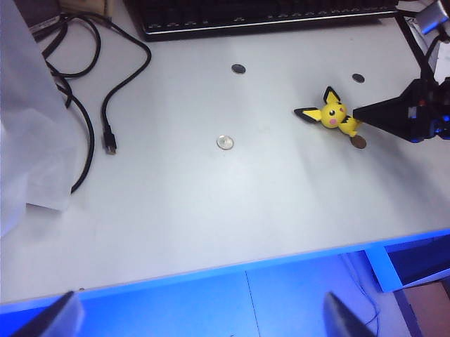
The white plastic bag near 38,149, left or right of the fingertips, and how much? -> left by 15.5 centimeters
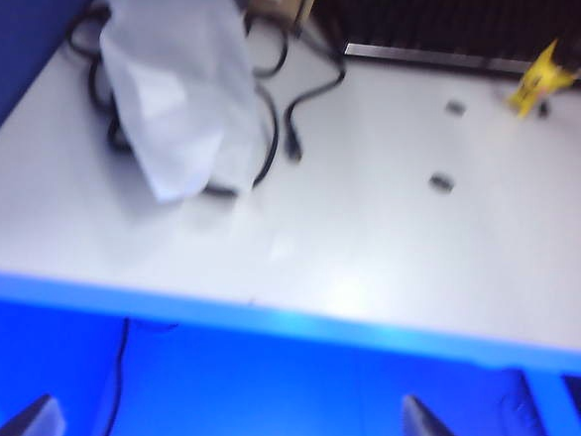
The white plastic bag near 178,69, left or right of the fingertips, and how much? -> left by 6.1 centimeters
